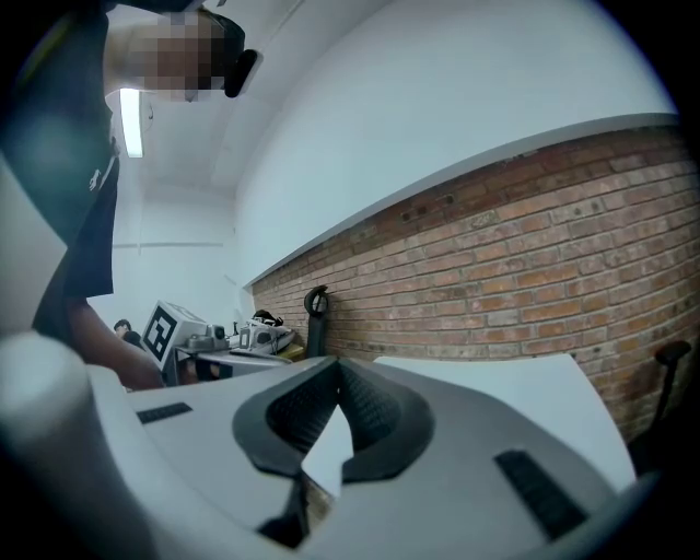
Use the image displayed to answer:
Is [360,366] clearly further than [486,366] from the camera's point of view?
No

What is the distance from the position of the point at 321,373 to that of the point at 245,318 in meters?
2.449

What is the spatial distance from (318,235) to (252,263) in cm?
118.0

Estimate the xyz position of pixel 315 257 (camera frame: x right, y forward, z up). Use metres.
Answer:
(-0.229, 1.100, 0.149)

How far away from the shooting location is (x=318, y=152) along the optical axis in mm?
816

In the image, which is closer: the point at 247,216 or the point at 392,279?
the point at 392,279

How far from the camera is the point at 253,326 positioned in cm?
101.9

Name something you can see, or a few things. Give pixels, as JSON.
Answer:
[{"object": "brick wall", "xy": [525, 272]}]

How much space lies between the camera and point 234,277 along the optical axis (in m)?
2.103

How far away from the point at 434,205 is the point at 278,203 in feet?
3.599

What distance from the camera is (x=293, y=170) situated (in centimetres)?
99.9

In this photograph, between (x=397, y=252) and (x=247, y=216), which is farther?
(x=247, y=216)

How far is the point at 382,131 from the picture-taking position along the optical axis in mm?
547

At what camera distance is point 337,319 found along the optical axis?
992 mm

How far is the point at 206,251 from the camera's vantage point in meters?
1.874

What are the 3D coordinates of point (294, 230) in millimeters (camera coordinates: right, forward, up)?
(-349, 1007, 316)

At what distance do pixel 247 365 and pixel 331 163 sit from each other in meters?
0.917

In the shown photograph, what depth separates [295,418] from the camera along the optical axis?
66 millimetres
